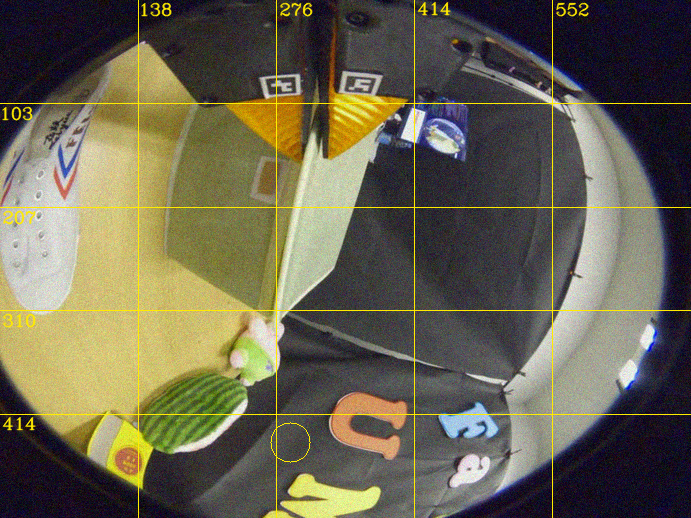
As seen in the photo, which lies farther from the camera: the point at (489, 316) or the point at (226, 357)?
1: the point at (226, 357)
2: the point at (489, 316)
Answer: 2
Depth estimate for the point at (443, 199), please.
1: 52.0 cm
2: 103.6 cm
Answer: 2
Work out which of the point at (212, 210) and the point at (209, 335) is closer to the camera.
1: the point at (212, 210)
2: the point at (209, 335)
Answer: 1
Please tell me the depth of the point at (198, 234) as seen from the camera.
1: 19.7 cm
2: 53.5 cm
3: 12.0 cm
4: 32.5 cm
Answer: 1
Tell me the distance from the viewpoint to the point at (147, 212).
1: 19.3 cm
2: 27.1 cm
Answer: 1
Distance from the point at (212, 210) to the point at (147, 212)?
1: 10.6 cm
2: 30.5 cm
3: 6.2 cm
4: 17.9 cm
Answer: 1
